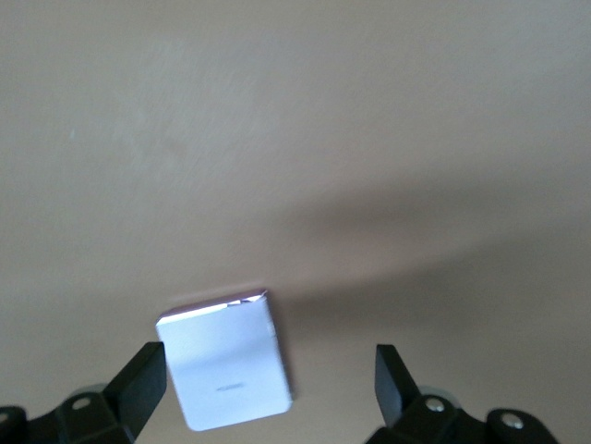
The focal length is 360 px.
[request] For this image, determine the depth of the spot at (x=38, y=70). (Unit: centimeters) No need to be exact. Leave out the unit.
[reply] 22
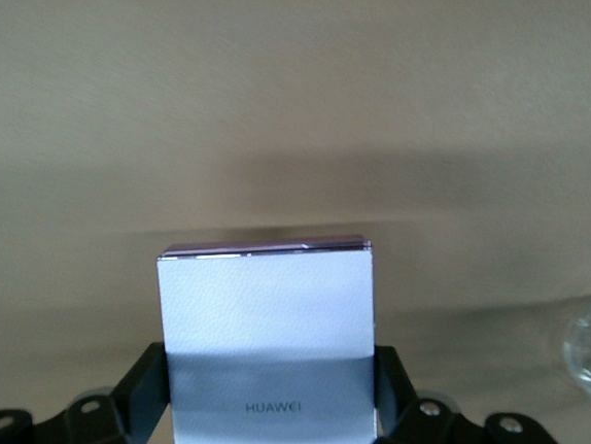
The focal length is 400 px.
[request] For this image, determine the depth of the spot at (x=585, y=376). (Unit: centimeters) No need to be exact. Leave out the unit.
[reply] 23
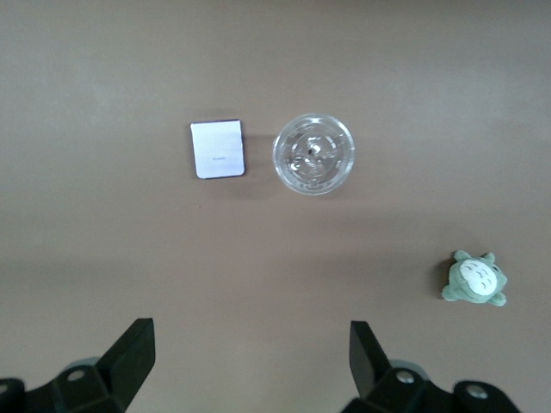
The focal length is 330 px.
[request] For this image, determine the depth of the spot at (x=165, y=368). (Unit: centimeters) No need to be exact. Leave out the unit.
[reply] 60
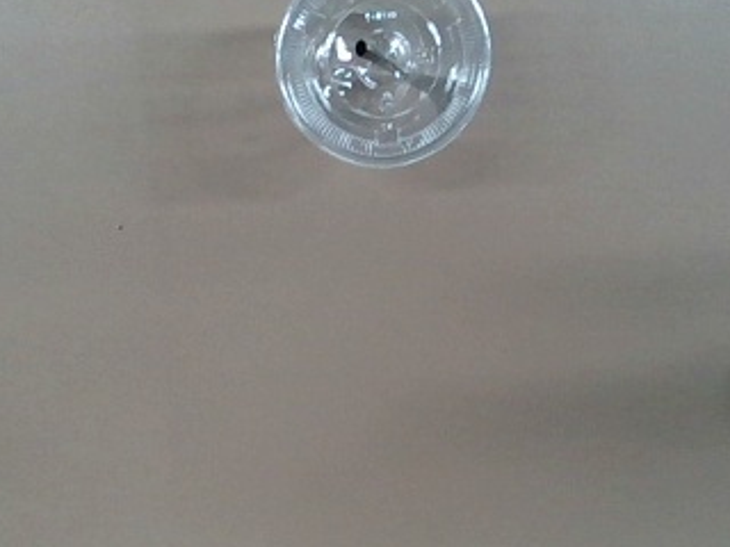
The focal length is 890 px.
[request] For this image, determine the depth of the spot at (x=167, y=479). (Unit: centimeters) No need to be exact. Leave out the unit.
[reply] 60
